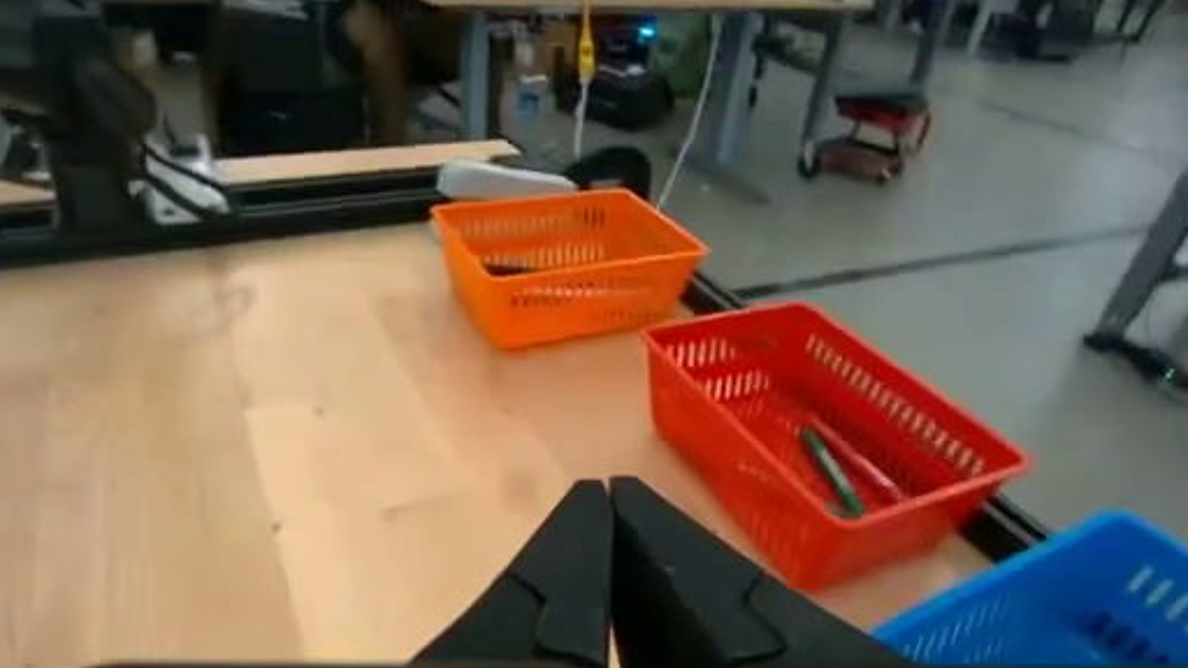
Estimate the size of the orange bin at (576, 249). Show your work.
True size ≈ 15.8 cm
Edges: (452, 278), (701, 257)
Size in the image = sqrt((701 - 452)^2 + (278 - 257)^2) = 250 px
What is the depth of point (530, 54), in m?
3.65
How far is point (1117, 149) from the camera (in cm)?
405.4
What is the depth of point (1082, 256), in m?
2.85
